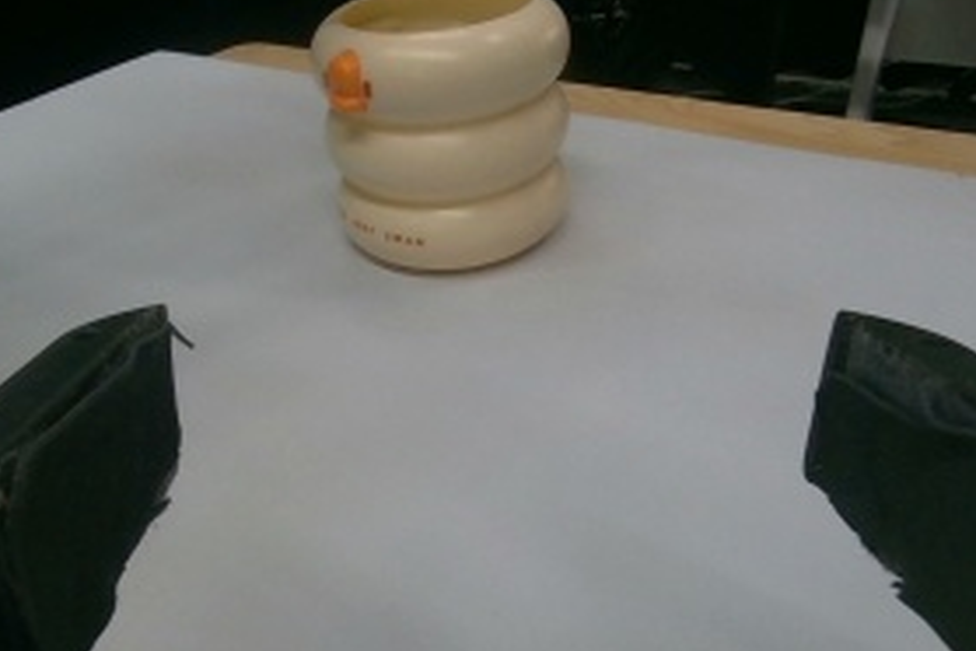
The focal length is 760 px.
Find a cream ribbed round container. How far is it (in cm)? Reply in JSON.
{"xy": [439, 54], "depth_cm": 26.6}
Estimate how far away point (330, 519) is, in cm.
22.0
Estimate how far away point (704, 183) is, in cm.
36.0
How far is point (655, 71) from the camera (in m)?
2.00
